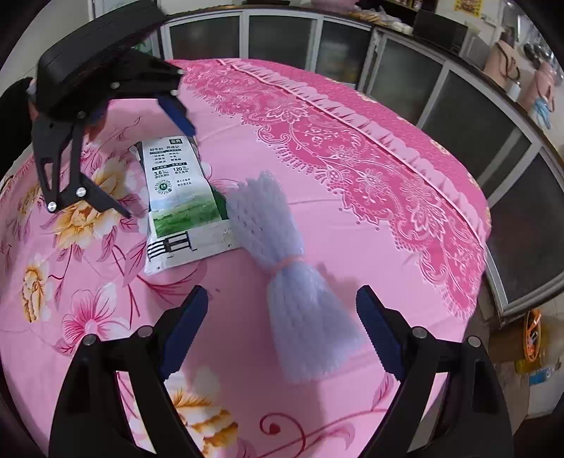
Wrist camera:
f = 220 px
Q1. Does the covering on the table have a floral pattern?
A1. Yes, it does.

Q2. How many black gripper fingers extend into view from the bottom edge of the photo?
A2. Two

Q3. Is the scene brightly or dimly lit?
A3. Brightly lit

Q4. From the camera's point of view, is pixel x=156, y=393 or the spot at x=180, y=197 farther away? Tell me briefly.
A4. The spot at x=180, y=197 is more distant.

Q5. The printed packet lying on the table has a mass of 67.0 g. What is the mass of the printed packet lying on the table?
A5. 67.0 g

